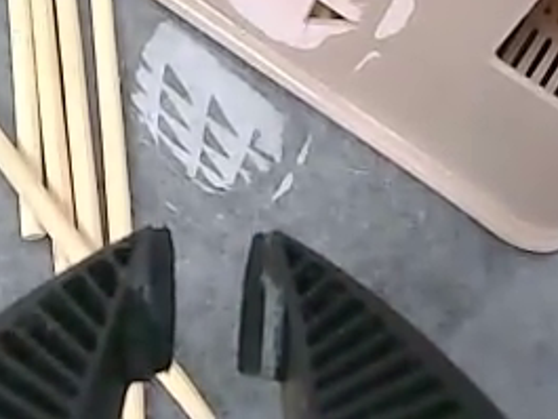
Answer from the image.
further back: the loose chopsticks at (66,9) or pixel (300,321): The loose chopsticks at (66,9).
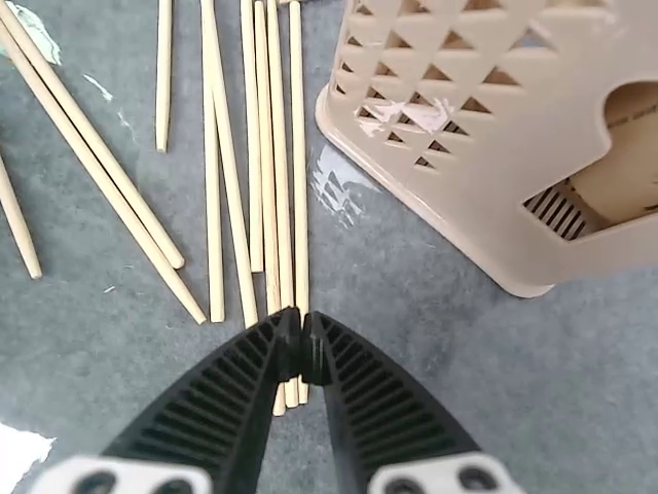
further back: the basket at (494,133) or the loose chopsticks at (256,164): The loose chopsticks.
